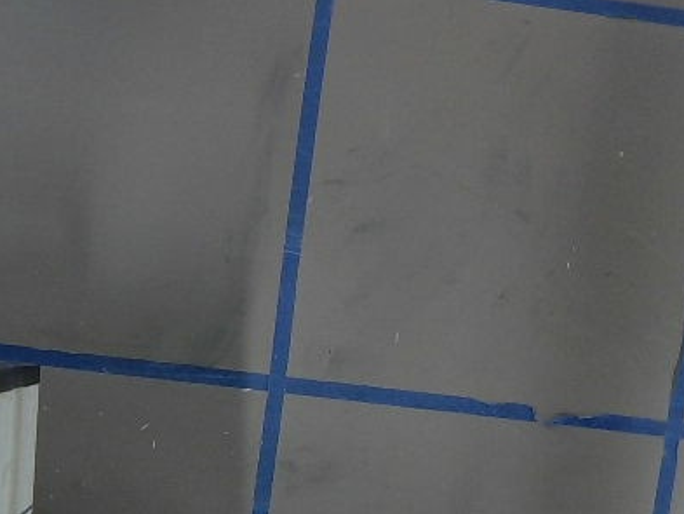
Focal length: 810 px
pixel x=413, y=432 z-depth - 47 cm
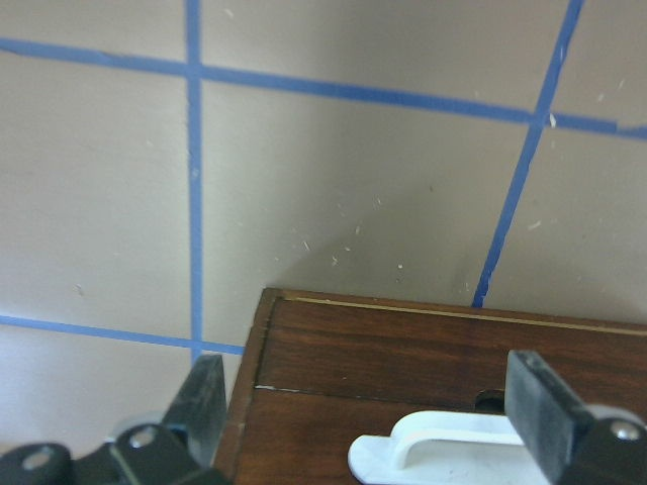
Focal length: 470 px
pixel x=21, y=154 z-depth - 36 cm
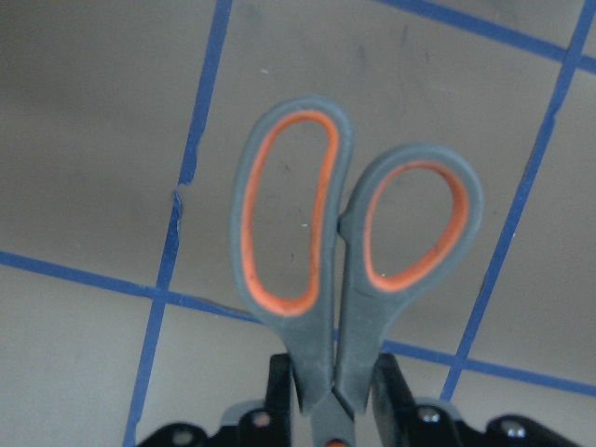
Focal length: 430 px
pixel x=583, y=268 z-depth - 33 cm
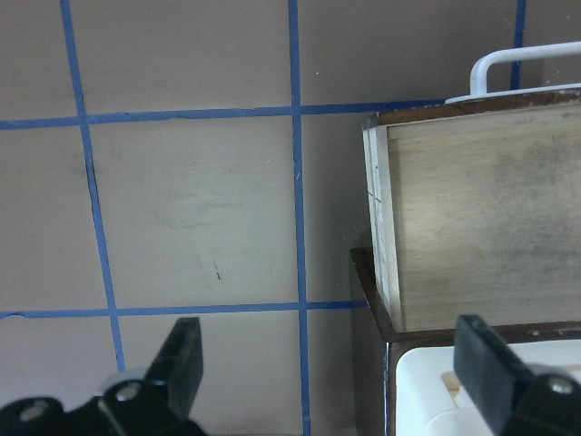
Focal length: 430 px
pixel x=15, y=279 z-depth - 52 cm
